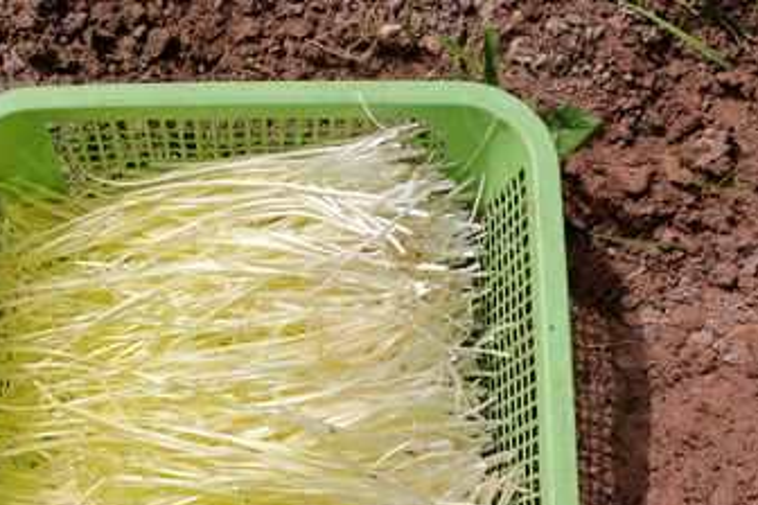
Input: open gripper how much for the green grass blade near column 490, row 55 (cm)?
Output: 0.8 cm
